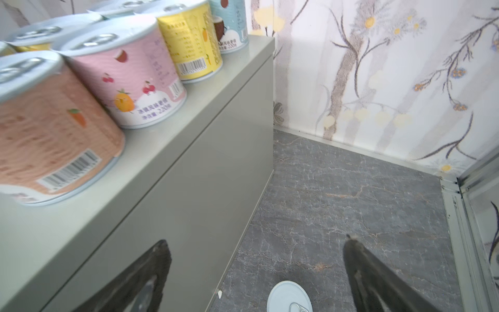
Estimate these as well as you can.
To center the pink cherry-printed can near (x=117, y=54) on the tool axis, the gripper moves 9.3 centimetres left and 8.8 centimetres up.
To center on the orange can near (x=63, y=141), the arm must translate left.
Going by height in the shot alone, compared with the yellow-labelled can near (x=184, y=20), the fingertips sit lower.
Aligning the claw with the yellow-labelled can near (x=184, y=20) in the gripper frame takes 6.4 centimetres left and 11.5 centimetres up.
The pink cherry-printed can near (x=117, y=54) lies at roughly 11.9 centimetres from the camera.
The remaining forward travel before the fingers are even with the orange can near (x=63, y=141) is 3.4 centimetres.
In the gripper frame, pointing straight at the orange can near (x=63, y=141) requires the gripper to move up.
